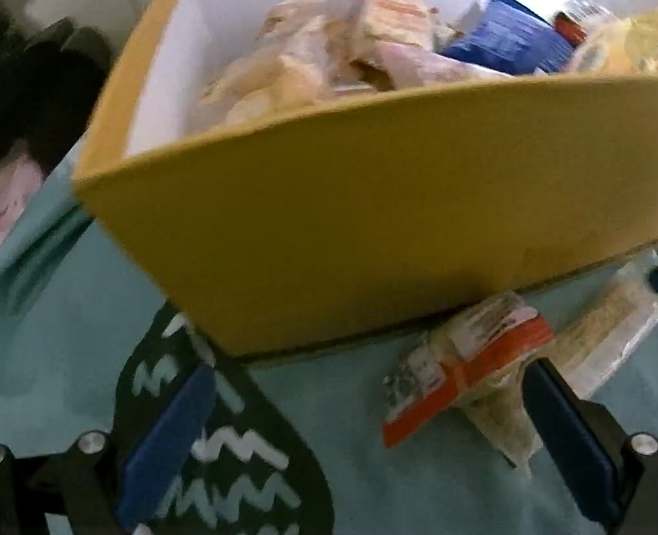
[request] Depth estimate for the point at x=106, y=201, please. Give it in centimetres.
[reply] around 7.7cm
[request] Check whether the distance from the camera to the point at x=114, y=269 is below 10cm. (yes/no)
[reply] no
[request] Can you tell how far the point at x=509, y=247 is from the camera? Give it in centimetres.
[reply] around 11.9cm
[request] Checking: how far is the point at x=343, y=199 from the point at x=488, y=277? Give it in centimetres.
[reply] around 7.5cm
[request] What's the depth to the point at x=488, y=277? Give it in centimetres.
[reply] around 13.7cm
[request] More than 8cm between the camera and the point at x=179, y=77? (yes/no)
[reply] yes
